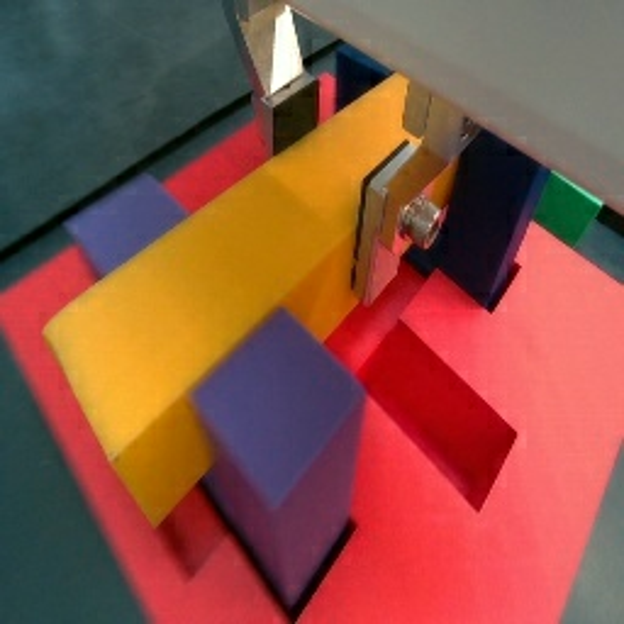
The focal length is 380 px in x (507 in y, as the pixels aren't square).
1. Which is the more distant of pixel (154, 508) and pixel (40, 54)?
pixel (40, 54)
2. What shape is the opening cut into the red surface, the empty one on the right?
It's a rectangular slot.
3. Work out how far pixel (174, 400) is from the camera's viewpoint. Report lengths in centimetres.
8.6
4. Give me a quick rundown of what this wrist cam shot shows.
A metal gripper has its fingers around a long yellow block that sits between purple and dark blue uprights on a red slotted base, with a bit of green behind.
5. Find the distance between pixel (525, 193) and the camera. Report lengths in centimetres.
14.5
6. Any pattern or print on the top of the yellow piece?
No, it's plain yellow with just some shading across it.
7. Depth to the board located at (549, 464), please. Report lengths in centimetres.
15.0
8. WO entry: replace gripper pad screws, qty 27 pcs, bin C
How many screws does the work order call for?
27 pcs
